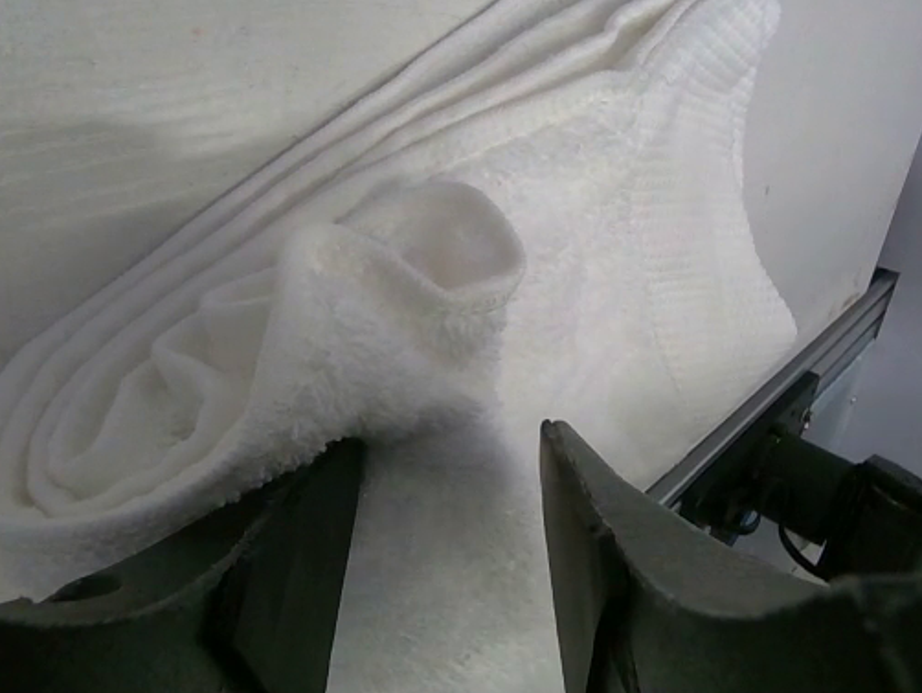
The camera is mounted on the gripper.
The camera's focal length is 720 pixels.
does the gripper need to shift right to line up with the towel at (505, 245)
Answer: yes
How much does the wrist need to advance for the fingertips to be even with the towel at (505, 245)? (in centimeters) Just the number.
Answer: 3.2
